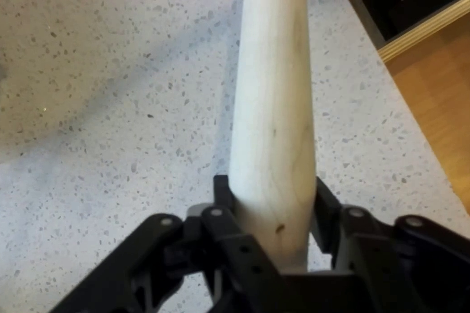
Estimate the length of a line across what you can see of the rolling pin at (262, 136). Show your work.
Actual span ≈ 4.0 cm
Opposite edges: (231, 136), (314, 136)
Span in the image = 314 − 231 = 83 px
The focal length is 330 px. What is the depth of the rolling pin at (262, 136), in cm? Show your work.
Distance = focal length × actual span / span in the image = 330 × 4.0 / 83 = 15.9 cm
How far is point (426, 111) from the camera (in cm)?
35.6
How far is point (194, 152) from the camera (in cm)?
21.9
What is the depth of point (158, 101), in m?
0.22
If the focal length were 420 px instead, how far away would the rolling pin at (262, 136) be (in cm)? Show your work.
Distance = focal length × actual span / span in the image = 420 × 4.0 / 83 = 20.2 cm
